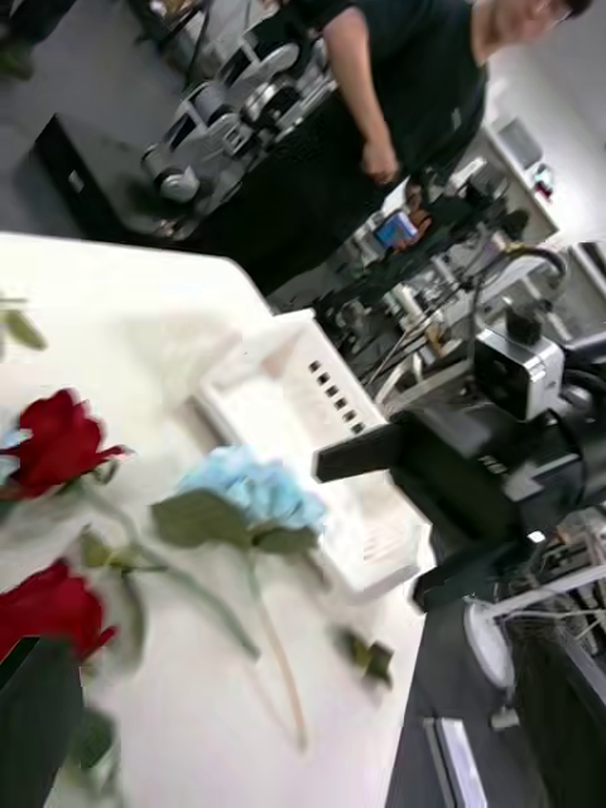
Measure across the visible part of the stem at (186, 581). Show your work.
Physical span ≈ 23.1 cm
Edges: (83, 487), (258, 648)
Span in pixels = √((258 − 83)² + (648 − 487)²) = 238 px
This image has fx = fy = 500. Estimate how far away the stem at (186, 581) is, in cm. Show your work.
Distance from the camera = focal length × physical span / span in pixels = 500 × 23.1 / 238 = 48.5 cm
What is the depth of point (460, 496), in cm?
28.7
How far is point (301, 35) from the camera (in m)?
1.763
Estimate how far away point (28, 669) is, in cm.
9.0
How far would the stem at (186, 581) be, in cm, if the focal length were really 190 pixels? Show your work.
Distance from the camera = focal length × physical span / span in pixels = 190 × 23.1 / 238 = 18.4 cm
